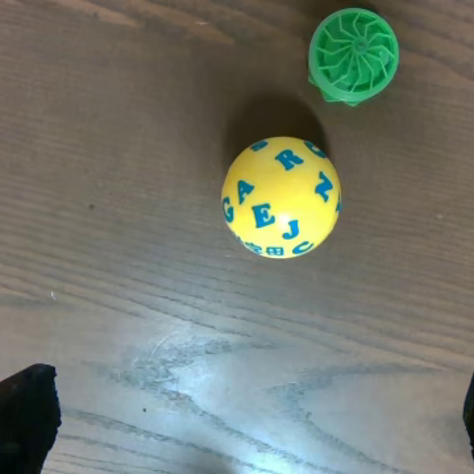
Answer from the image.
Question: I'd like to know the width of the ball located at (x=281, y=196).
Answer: 6.0 cm

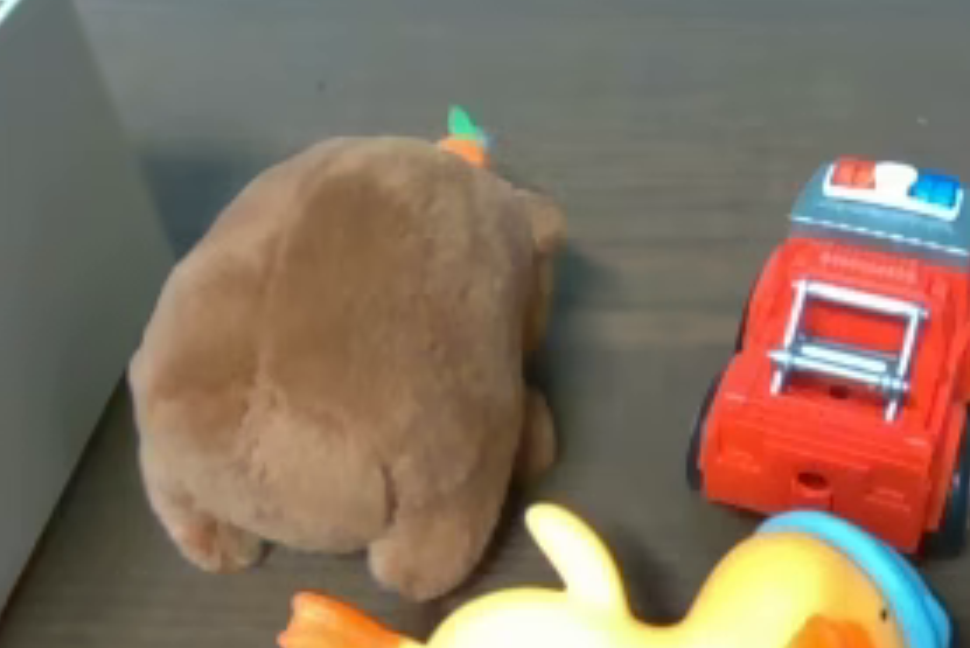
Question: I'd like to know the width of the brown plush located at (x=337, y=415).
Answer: 8.1 cm

